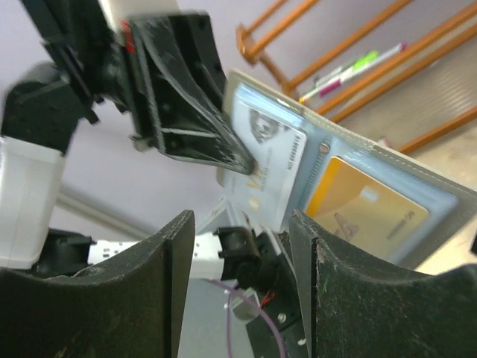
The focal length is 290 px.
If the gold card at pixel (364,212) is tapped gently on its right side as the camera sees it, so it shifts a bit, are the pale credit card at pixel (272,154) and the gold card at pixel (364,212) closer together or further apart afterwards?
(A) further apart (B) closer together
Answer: B
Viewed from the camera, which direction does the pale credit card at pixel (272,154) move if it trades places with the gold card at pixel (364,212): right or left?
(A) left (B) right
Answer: B
